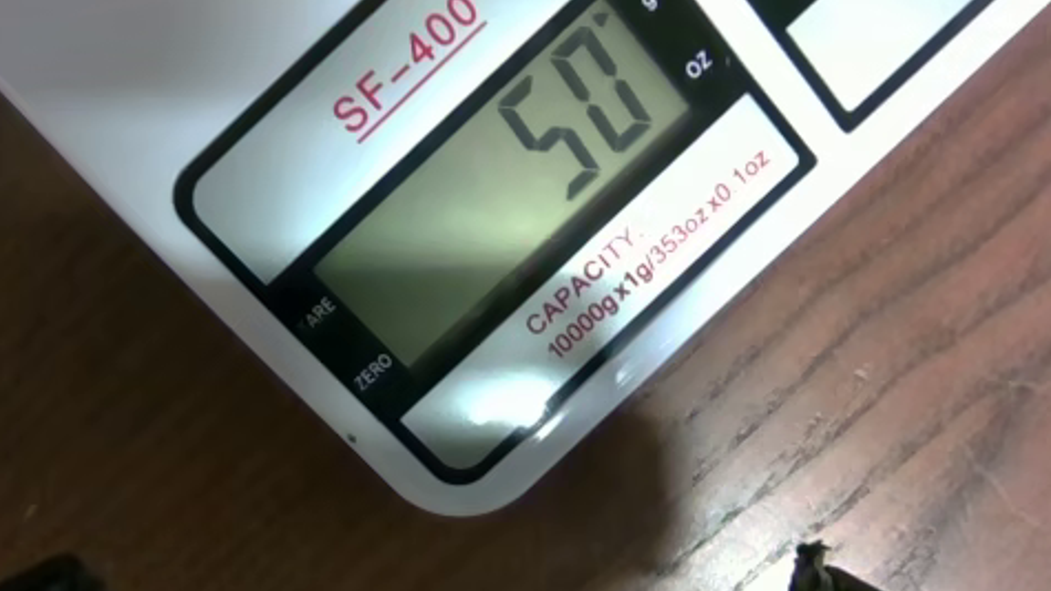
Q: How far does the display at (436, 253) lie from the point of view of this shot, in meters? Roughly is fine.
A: 0.10
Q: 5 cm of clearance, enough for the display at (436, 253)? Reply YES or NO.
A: YES
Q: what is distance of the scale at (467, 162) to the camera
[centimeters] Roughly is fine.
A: 9
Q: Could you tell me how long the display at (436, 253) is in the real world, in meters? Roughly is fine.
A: 0.05
